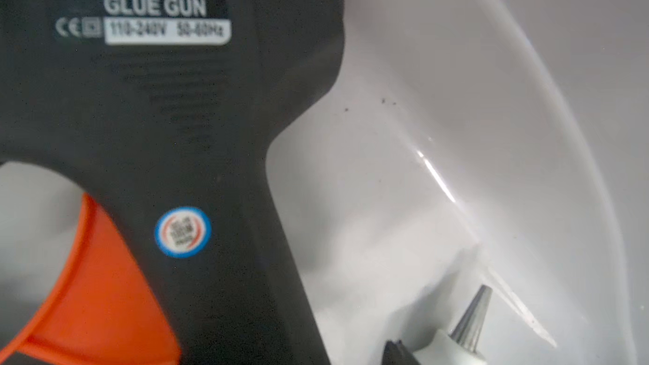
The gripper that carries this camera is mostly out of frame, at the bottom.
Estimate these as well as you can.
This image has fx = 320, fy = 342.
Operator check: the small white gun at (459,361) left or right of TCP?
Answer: right
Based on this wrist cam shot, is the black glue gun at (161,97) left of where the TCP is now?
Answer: Yes.
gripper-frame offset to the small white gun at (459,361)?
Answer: 6.2 cm right, 2.2 cm down, 1.6 cm forward.
